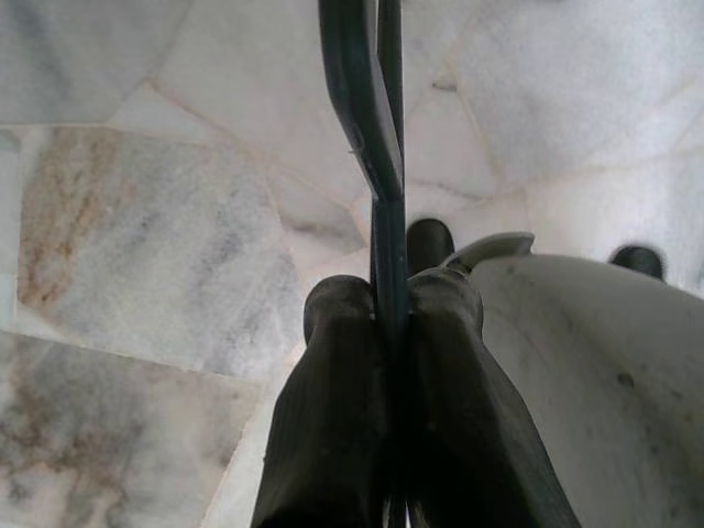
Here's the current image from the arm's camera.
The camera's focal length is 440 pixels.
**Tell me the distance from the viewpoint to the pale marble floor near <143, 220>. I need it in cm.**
62

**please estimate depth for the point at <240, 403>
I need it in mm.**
658

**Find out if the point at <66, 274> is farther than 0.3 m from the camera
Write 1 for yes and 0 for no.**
1

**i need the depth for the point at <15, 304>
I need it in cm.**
66

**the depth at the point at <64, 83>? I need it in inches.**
23

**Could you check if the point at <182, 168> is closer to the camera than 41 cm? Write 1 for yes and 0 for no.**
0

